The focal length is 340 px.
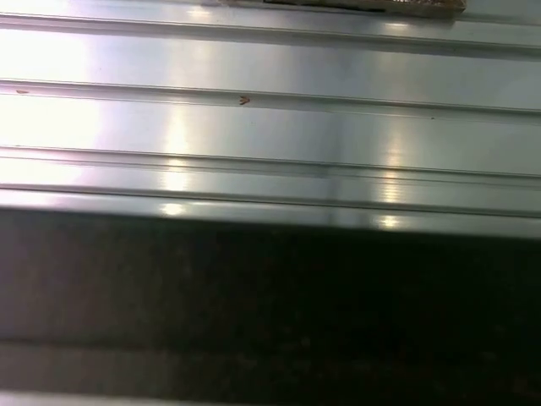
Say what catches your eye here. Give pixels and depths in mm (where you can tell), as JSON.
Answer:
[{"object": "bench", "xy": [270, 127], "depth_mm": 202}, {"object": "wide dark band", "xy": [270, 296]}]

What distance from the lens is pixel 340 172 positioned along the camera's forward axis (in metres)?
0.199

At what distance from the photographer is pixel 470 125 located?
0.200 meters

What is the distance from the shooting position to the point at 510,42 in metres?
0.201

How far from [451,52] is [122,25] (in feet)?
0.655

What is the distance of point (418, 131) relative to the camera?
7.88 inches

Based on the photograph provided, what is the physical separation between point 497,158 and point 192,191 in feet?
0.601

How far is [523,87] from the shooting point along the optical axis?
0.200 m

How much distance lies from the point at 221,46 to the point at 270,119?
0.053 m

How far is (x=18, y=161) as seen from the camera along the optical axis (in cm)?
19.7

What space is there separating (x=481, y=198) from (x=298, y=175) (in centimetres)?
10.9

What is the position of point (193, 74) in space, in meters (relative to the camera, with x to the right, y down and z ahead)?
(-0.044, -0.079, 0.199)

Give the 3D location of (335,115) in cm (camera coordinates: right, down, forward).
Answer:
(4.0, -5.5, 20.1)

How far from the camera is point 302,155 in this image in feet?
0.658

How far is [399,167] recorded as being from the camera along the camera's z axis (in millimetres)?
199
